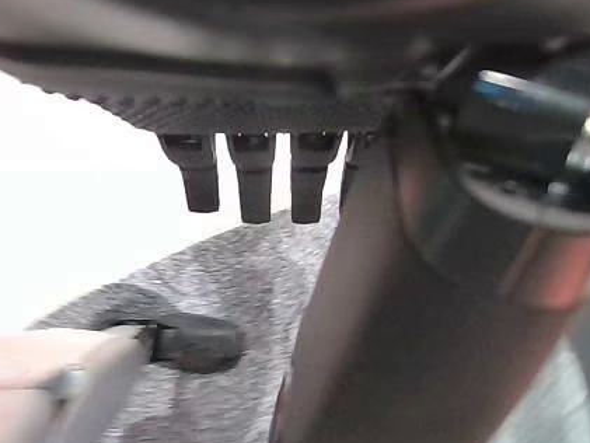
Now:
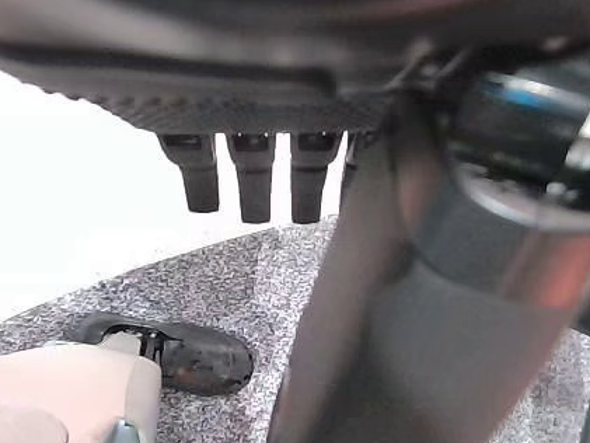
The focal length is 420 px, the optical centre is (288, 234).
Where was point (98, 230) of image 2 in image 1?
[99, 239]
